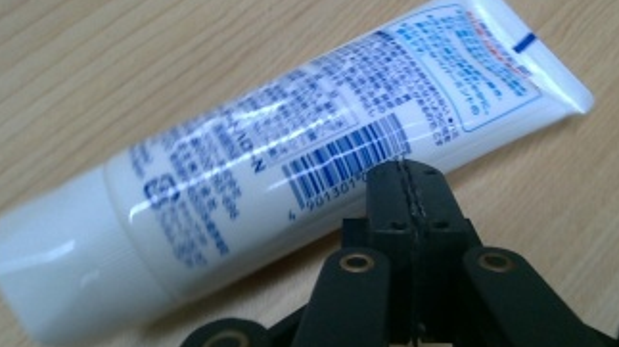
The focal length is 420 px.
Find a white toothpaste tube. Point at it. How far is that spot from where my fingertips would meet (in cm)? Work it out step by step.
Where the fingertips would meet: pixel (392, 200), depth: about 11.4 cm
White toothpaste tube: pixel (206, 202), depth: about 10.2 cm
Ahead = object depth - fingertip depth = 10.2 - 11.4 = -1.2 cm
Right of the fingertips: about -4.7 cm
Down from the fingertips: about 0.0 cm
Straight-line distance = sqrt(ahead^2 + right^2 + down^2) = sqrt((-1.2)^2 + (-4.7)^2 + 0.0^2) = 4.9 cm
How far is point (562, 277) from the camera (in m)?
0.118
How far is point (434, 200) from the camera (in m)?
0.084
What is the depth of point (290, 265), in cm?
12.0
